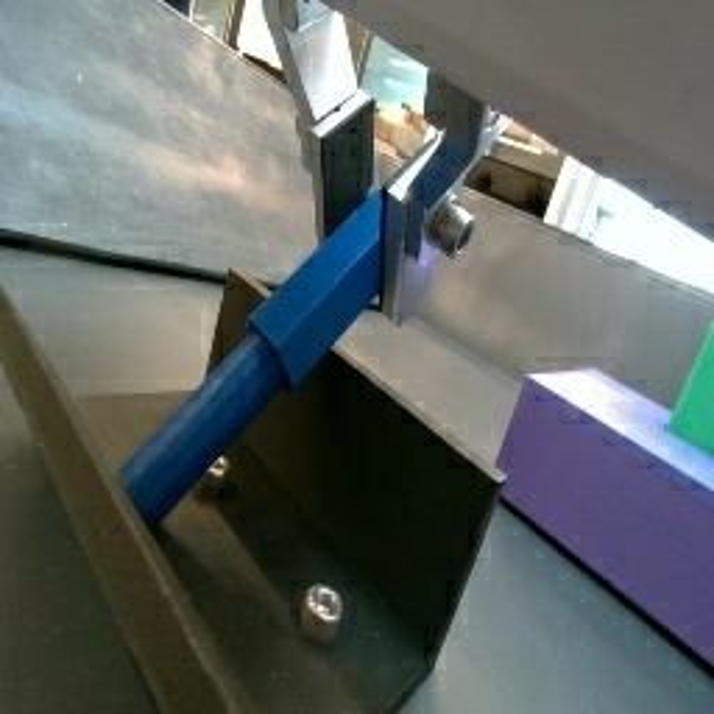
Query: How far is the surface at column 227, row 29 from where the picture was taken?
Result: About 2.702 m.
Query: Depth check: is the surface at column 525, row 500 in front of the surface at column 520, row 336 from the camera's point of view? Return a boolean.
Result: True
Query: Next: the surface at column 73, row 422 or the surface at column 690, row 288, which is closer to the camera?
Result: The surface at column 73, row 422.
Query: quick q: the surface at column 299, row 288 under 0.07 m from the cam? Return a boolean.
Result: False
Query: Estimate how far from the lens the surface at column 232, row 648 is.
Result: Estimated at 0.096 m.
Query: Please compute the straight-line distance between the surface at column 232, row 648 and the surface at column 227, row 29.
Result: About 3.139 m.
